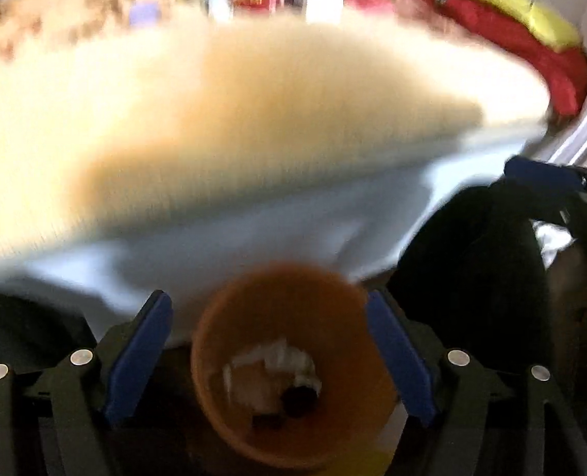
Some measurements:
Input: Give me the range from the camera to the beige tabletop at [217, 112]. Give it in inches. Leave out the unit.
Output: 6.1
Input: What's farther from the viewpoint: the white cloth at [217, 241] or the surface at [124, 53]?
Output: white cloth at [217, 241]
Input: What's the depth of the surface at [295, 35] in this frame (inches)? Leave out the unit.
Output: 7.7
Input: Figure out the depth difference between the surface at [261, 221] and the closer surface at [167, 56]
Give it in inches. Leave out the unit.
Output: 4.5
